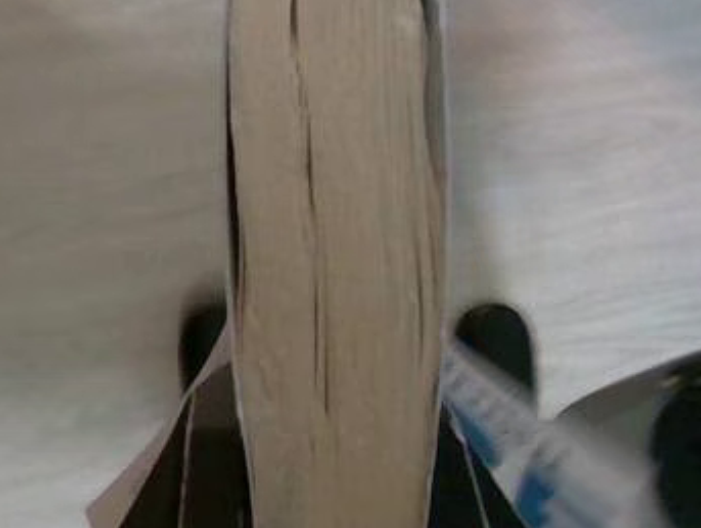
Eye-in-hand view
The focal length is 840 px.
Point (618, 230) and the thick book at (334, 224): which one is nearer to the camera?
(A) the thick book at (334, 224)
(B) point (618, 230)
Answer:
A
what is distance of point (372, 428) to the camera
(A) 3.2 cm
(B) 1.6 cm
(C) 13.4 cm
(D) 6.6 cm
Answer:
D
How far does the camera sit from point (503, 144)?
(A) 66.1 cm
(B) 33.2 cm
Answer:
A
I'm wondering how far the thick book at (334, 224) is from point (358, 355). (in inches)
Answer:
0.4 in
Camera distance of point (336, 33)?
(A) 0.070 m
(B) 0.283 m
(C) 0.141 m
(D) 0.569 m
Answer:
A
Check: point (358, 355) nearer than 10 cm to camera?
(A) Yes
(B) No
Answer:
A
